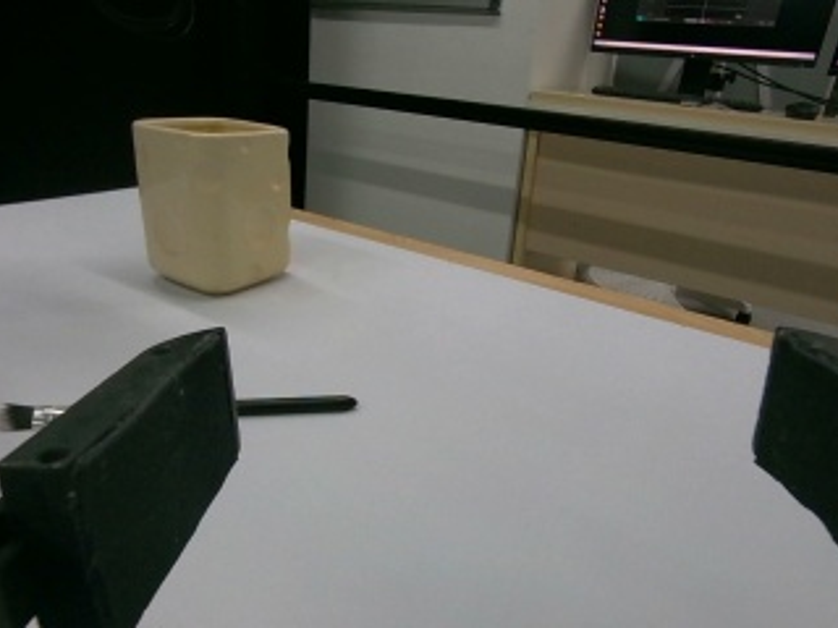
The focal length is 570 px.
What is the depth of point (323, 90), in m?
1.407
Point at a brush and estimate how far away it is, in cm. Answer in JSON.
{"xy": [17, 417], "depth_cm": 24.5}
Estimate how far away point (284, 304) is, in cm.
39.2
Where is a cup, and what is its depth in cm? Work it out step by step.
Pixel: (210, 160)
Endpoints: (142, 206), (289, 206)
Size in pixels = 289 - 142 = 147 px
Physical size: about 9.6 cm
Depth = focal length * physical size / size in pixels = 570 * 9.6 / 147 = 37.2 cm
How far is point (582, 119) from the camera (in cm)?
111.2
